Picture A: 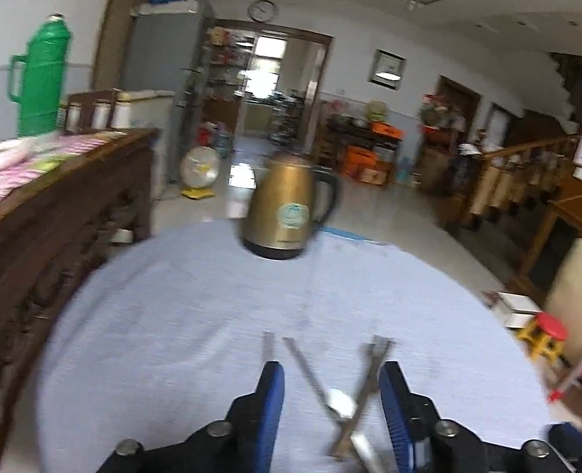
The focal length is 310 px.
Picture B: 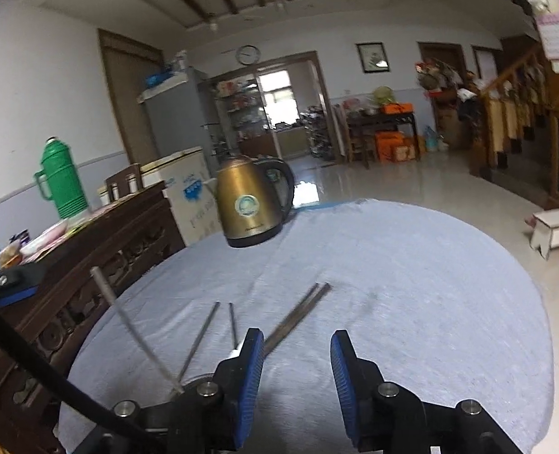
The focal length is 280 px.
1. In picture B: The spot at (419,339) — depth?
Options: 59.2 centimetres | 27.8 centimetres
27.8 centimetres
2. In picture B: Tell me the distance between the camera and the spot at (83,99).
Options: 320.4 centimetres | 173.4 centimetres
173.4 centimetres
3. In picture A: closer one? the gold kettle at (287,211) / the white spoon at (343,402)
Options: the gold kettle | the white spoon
the white spoon
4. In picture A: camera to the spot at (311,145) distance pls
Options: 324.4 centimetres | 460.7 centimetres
460.7 centimetres
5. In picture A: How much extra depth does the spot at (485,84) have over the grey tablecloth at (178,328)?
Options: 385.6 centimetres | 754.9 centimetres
385.6 centimetres
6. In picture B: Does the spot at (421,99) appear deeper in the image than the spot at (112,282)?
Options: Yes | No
Yes
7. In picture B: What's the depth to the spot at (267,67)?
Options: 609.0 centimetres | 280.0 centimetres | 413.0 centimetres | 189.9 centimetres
413.0 centimetres
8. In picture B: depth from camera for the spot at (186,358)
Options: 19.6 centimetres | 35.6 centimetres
35.6 centimetres
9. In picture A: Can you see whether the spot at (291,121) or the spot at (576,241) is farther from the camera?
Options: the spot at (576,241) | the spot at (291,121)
the spot at (291,121)
